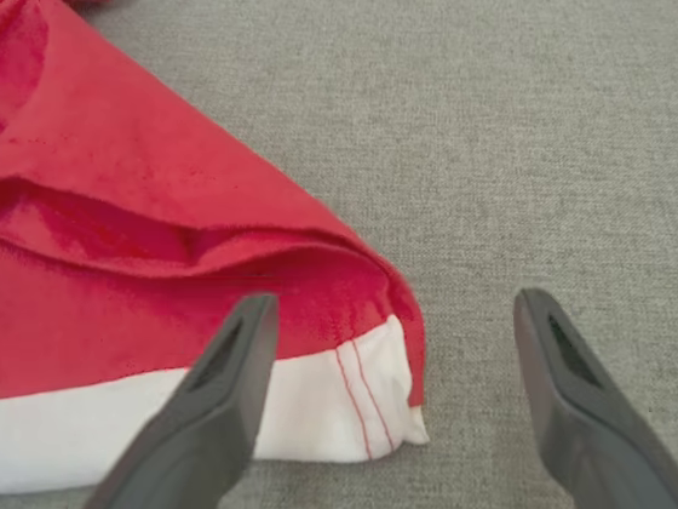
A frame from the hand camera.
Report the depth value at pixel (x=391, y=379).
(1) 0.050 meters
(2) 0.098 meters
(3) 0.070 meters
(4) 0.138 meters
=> 4
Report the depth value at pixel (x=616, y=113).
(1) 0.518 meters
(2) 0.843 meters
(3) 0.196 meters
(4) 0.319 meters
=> 3
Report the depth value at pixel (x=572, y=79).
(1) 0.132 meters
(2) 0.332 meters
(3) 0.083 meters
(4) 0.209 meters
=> 4
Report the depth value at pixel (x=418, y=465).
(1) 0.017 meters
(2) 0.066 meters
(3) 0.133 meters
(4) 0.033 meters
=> 3
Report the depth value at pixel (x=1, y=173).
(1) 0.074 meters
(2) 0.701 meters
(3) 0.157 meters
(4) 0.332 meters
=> 3
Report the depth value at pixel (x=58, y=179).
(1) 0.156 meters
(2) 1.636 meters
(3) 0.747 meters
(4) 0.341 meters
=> 1
